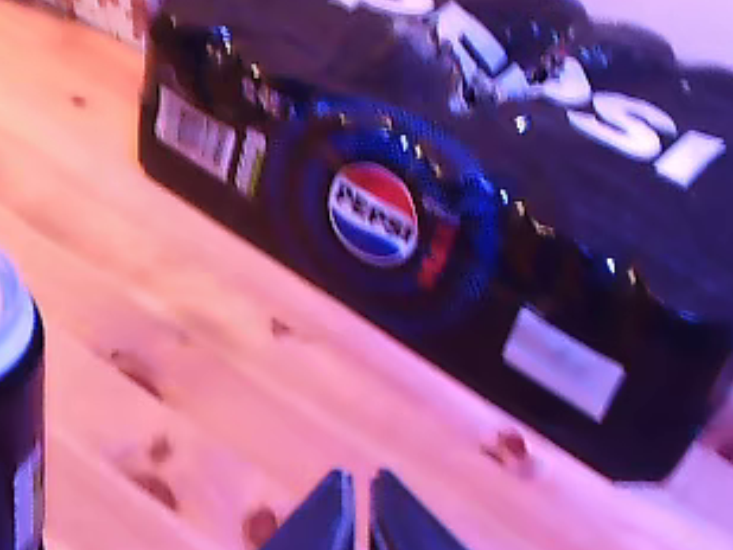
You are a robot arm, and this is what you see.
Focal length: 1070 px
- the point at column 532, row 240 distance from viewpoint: 54.1cm
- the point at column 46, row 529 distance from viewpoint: 49.6cm
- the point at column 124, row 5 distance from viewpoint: 78.1cm
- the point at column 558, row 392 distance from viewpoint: 56.7cm
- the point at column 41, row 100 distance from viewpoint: 73.6cm
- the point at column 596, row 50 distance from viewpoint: 66.8cm
